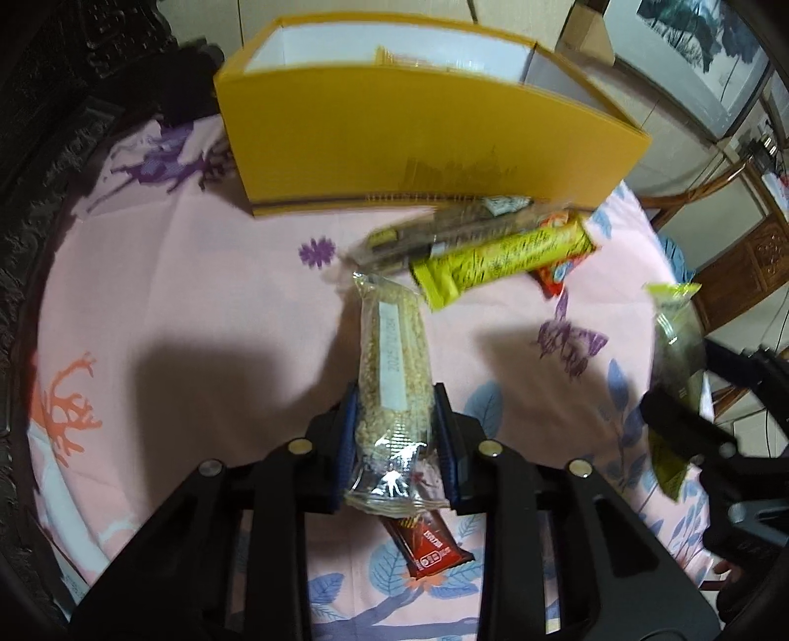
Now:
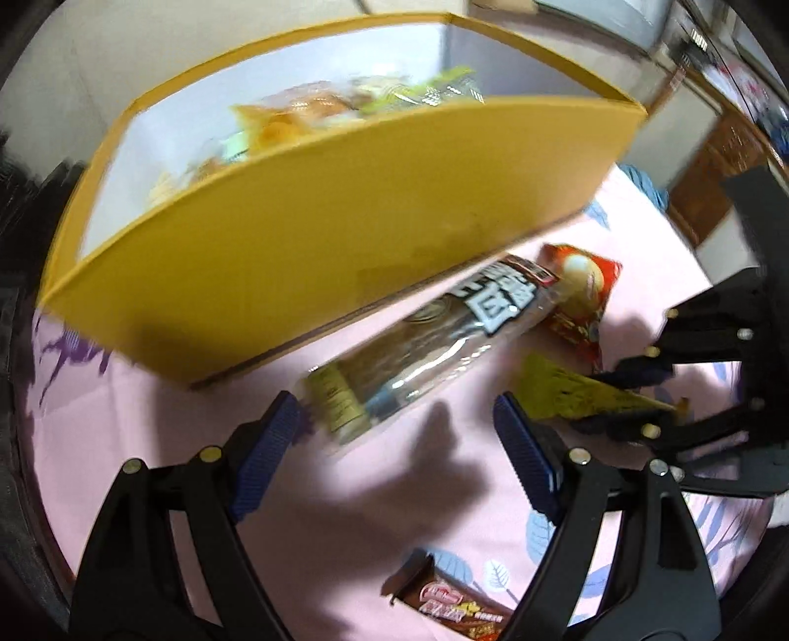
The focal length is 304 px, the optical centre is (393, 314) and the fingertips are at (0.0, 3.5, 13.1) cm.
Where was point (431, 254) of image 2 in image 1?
[459, 172]
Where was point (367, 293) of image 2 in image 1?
[406, 183]
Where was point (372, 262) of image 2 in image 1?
[421, 156]
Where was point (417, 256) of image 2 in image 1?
[449, 169]
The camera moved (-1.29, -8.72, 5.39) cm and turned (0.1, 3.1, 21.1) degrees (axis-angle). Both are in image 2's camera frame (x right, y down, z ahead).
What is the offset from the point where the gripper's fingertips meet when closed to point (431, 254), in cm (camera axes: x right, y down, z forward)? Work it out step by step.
In image 1: (459, 172)
Lens distortion: too large to triangulate
Estimated depth ≈ 14.9 cm
Right of the camera = (x - centre x) · depth / focal length = (431 - 393) · 14.9 / 304 = 1.9 cm
Down from the camera = (y - centre y) · depth / focal length = (254 - 314) · 14.9 / 304 = -2.9 cm
Offset = (right, down, depth) - fingertips = (1.9, -2.9, 14.9) - (0.0, 3.5, 13.1) = (1.9, -6.4, 1.8) cm
Would closing now pinch that exact spot? no
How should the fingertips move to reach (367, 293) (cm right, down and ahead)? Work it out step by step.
In image 1: (406, 183)
Lens distortion: too large to triangulate
Estimated depth ≈ 15.2 cm
Right of the camera = (x - centre x) · depth / focal length = (367 - 393) · 15.2 / 304 = -1.3 cm
Down from the camera = (y - centre y) · depth / focal length = (293 - 314) · 15.2 / 304 = -1.1 cm
Offset = (right, down, depth) - fingertips = (-1.3, -1.1, 15.2) - (0.0, 3.5, 13.1) = (-1.3, -4.6, 2.1) cm
Would closing now pinch that exact spot? no
